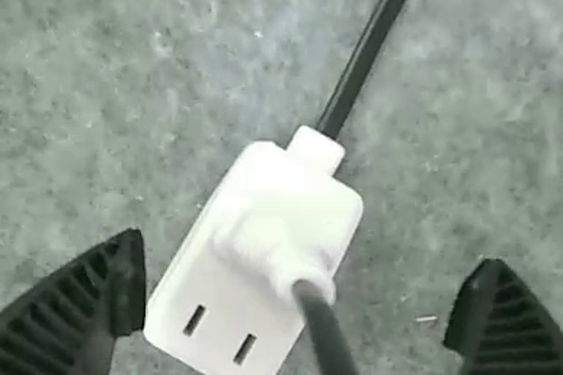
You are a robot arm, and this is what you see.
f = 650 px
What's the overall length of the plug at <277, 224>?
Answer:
2.3 inches
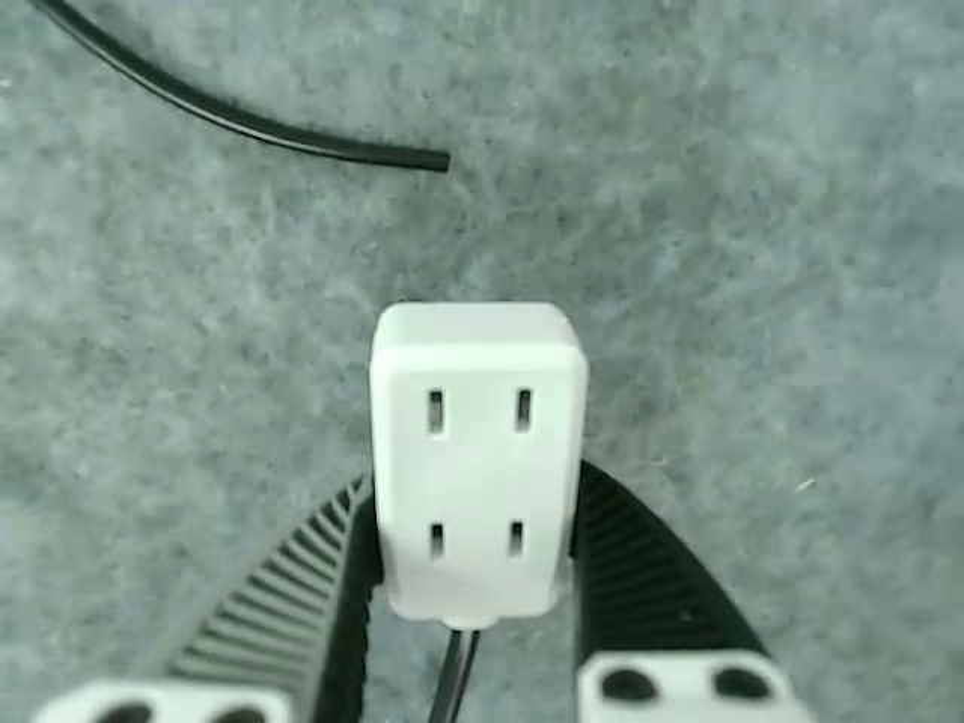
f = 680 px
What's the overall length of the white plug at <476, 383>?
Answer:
2.1 inches
